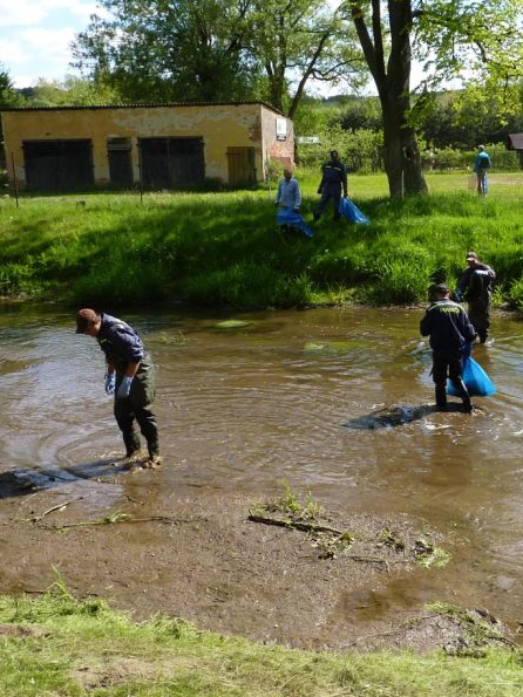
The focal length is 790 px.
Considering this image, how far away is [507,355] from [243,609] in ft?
27.1

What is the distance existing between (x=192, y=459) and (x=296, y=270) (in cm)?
1023

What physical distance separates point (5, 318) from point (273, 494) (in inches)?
438

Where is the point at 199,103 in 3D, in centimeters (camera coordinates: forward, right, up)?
(3621, -283, 1128)

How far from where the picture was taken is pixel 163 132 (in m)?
36.6

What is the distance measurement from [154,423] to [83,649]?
155 inches

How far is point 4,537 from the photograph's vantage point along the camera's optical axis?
6557mm

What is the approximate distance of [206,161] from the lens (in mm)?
36660

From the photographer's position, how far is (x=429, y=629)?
200 inches

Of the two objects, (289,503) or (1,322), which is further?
(1,322)

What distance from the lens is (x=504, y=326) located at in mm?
14689

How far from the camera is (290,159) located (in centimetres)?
4358

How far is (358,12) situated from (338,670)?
21.3 meters

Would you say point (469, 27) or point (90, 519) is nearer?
point (90, 519)

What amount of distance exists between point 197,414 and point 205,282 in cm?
828

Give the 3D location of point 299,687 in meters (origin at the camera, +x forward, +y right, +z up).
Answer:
(3.83, 0.18, -1.63)

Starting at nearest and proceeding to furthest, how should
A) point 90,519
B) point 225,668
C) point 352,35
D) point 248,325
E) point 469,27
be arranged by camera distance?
1. point 225,668
2. point 90,519
3. point 248,325
4. point 469,27
5. point 352,35

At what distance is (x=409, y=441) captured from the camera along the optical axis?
341 inches

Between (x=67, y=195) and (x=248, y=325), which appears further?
(x=67, y=195)

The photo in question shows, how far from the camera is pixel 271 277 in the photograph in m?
17.6

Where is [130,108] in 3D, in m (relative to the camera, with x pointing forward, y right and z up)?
(36.57, -6.07, 11.16)

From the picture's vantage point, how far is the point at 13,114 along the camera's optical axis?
3708 centimetres

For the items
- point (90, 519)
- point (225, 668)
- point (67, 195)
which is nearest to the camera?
point (225, 668)
